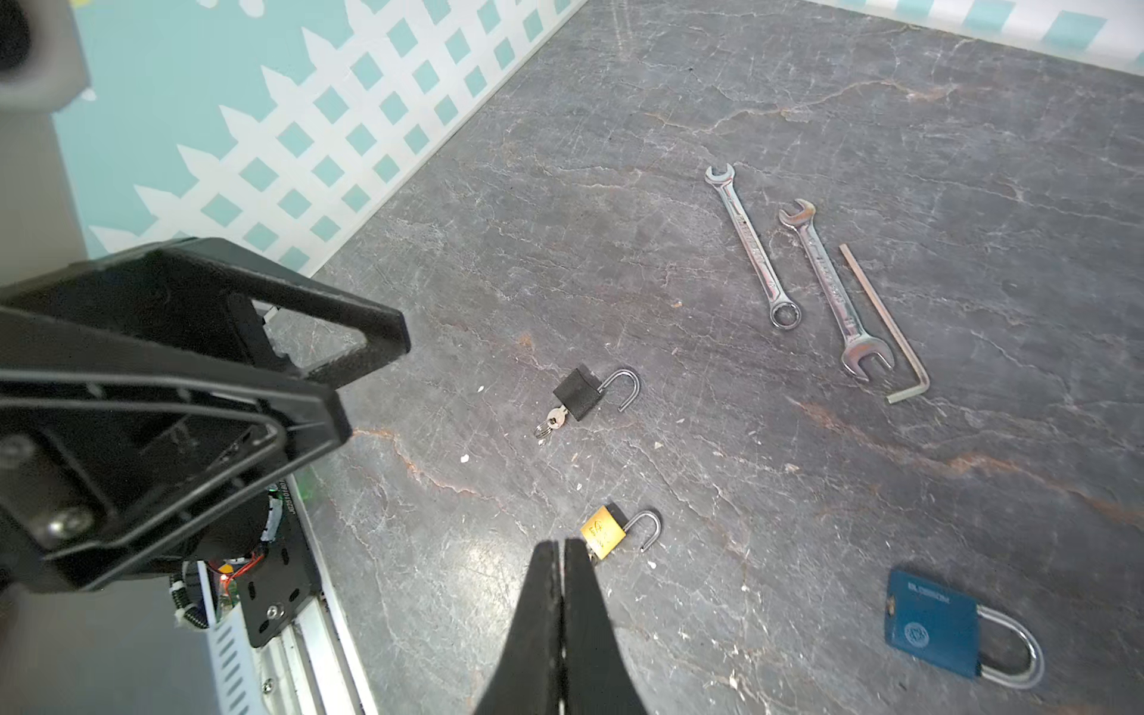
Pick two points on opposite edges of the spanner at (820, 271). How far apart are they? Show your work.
Physical size ≈ 12.1 cm
Edges: (790, 215), (866, 356)
Size in the image = √((866 - 790)² + (356 - 215)²) = 160 px
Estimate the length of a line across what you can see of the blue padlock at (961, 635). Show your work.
Physical size ≈ 3.5 cm
Edges: (949, 669), (975, 601)
Size in the image = √((975 - 949)² + (669 - 601)²) = 73 px
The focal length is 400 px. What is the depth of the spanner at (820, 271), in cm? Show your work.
Distance from the camera = focal length × physical size / size in the image = 400 × 12.1 / 160 = 30.2 cm
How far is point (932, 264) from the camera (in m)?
0.29
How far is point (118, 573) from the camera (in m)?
0.10
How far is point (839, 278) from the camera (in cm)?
30.5
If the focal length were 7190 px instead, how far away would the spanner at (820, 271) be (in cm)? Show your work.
Distance from the camera = focal length × physical size / size in the image = 7190 × 12.1 / 160 = 543.7 cm
